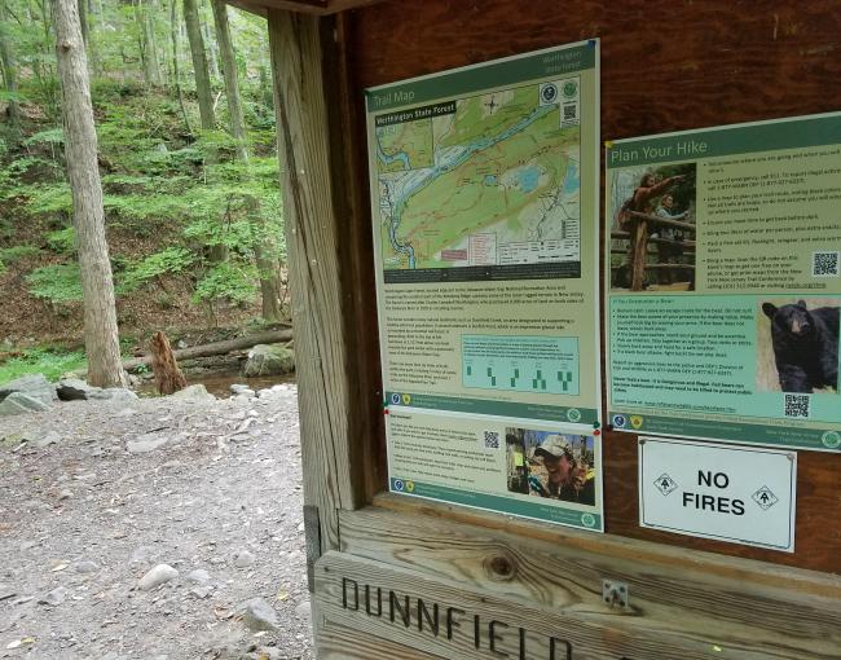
Distance (pixel (519, 38), the wooden plank at (315, 271)) = 0.62 metres
the wooden plank at (315, 271) camera depth = 1.76 metres
depth reading for pixel (519, 38) = 1.51 metres
pixel (317, 421) observed depth = 1.81 metres
pixel (419, 307) range from camera = 1.68 metres
pixel (374, 440) depth = 1.79 metres
